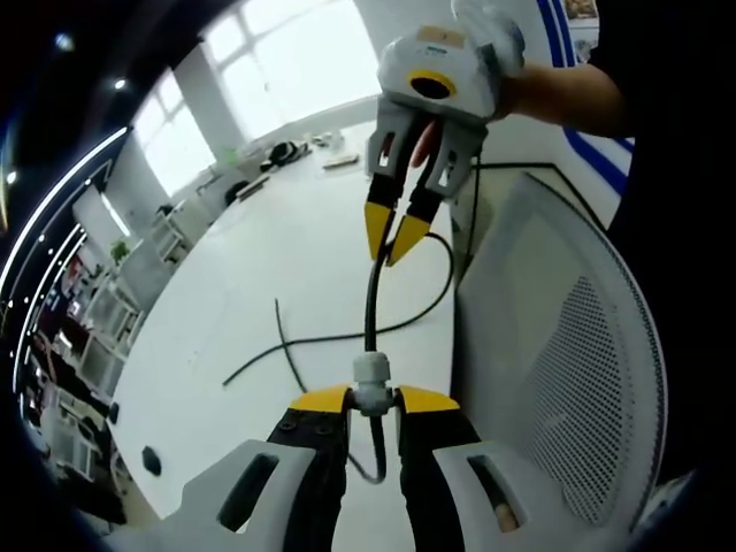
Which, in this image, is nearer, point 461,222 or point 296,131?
point 461,222

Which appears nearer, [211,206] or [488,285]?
[488,285]

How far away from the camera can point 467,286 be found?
1.203ft

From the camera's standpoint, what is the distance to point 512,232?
0.826ft

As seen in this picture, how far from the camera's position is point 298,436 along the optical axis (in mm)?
68

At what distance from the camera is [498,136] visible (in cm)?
176.9

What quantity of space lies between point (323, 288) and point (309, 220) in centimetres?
31.4

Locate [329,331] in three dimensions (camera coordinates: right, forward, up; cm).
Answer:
(-7.7, 42.6, -9.7)

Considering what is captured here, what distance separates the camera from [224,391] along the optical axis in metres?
0.390

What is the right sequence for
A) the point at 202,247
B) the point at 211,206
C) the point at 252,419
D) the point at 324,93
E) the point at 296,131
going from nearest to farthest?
the point at 252,419 < the point at 202,247 < the point at 211,206 < the point at 324,93 < the point at 296,131

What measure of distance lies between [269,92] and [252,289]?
226.3cm

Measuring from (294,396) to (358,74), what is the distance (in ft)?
7.655

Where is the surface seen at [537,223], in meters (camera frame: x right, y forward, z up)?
(0.171, 0.207, 0.056)

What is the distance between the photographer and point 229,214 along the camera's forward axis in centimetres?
110.1

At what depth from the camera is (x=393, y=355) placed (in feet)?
1.184

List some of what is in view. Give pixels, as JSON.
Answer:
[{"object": "pale grey cable gland", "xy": [370, 383]}, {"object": "black cable", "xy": [370, 299]}]

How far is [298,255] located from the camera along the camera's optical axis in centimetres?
61.5

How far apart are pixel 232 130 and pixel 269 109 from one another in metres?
0.516
